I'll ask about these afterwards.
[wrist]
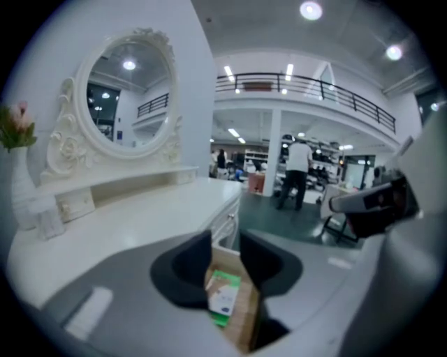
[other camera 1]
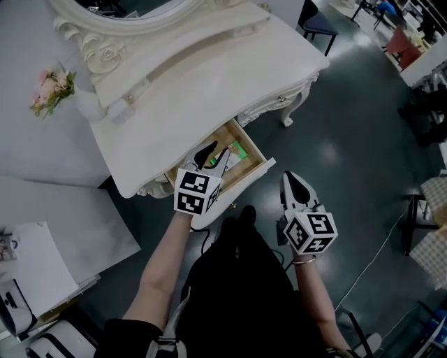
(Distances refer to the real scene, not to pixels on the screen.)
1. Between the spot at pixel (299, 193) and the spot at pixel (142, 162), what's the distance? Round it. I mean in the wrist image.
About 8 feet.
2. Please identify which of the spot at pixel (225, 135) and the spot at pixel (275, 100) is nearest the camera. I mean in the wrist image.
The spot at pixel (275, 100).
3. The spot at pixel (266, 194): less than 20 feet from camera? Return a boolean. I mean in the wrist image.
True
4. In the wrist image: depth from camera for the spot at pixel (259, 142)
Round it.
About 14 feet.
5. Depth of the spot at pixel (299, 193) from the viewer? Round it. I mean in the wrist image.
About 6 feet.
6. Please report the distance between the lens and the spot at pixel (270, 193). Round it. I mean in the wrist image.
About 9 feet.
